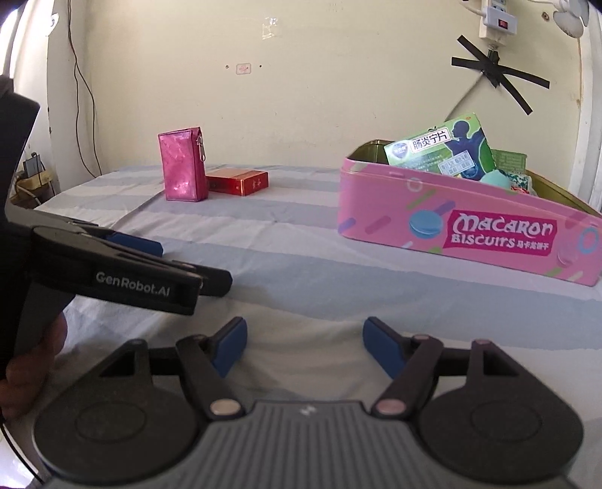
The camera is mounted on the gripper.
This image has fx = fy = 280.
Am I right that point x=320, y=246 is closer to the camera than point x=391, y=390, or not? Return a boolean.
False
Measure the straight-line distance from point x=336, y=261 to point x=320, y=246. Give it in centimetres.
2.7
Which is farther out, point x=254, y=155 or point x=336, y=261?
point x=254, y=155
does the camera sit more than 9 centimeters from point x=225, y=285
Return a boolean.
True
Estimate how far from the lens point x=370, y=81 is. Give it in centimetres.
44.4
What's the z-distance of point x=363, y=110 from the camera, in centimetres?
47.7
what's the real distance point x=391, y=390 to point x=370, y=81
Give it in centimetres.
54.1
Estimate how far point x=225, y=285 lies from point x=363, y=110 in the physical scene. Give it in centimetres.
45.5
